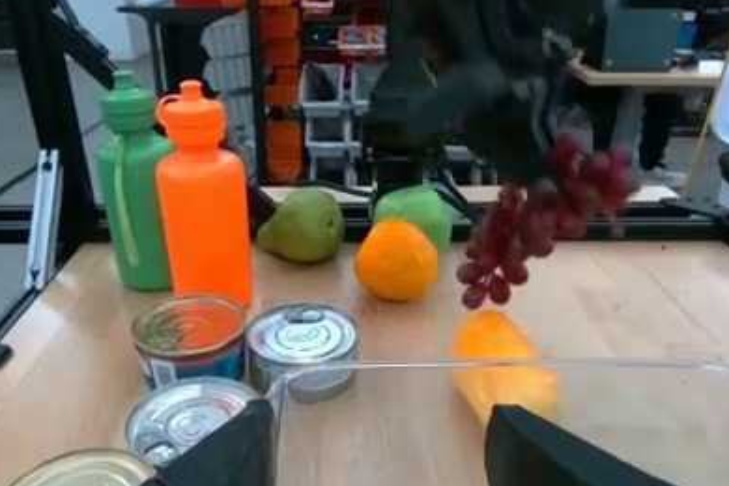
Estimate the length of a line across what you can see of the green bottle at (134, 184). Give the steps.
True size ≈ 18.3 cm
Edge pixels: (133, 288), (136, 82)
Size in the image = √((136 - 133)² + (288 - 82)²) = 206 px
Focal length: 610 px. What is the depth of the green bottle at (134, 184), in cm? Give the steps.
Depth = focal length × true size / size in the image = 610 × 18.3 / 206 = 54.2 cm
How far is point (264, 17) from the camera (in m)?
2.413
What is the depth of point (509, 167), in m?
0.377
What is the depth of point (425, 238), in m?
0.540
